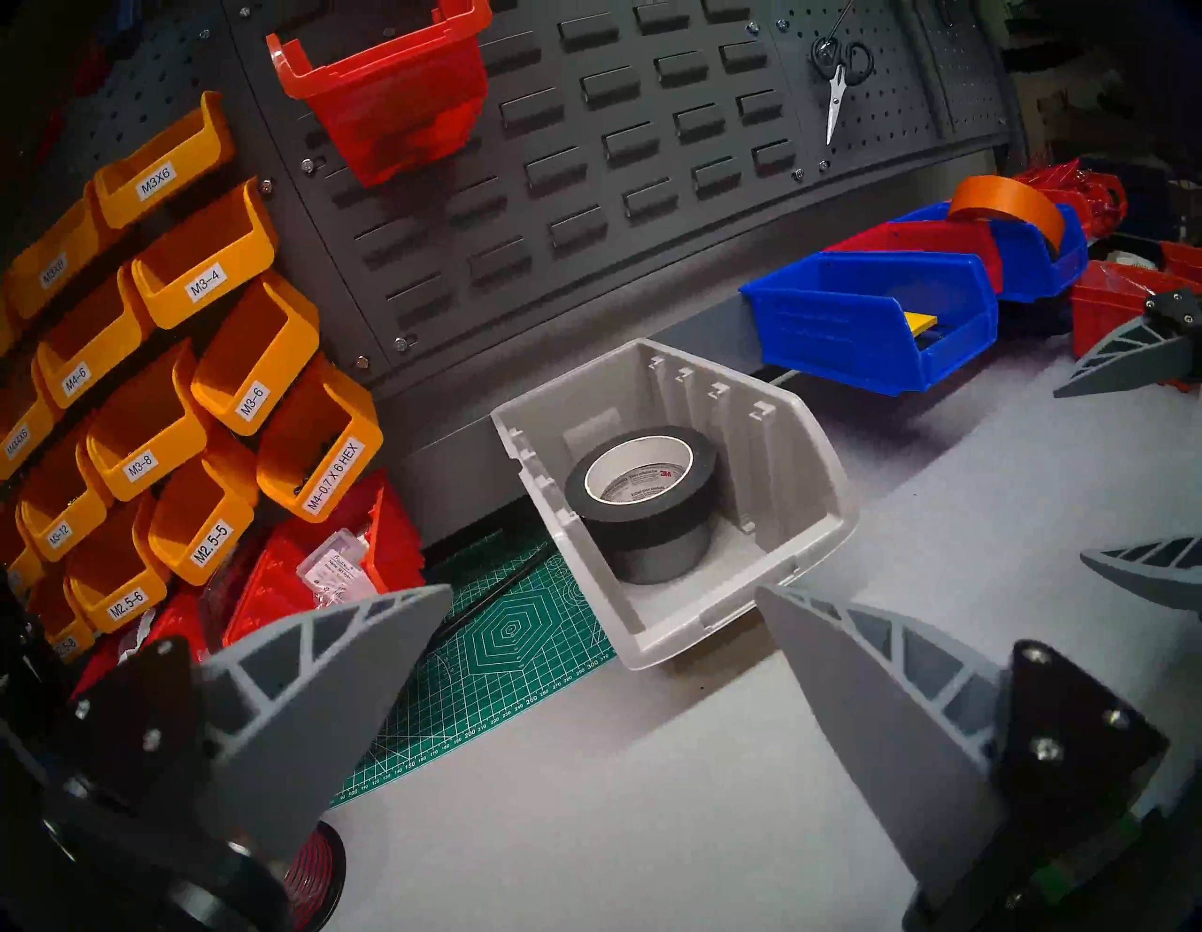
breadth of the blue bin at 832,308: 0.198 m.
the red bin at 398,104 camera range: 0.192 m.
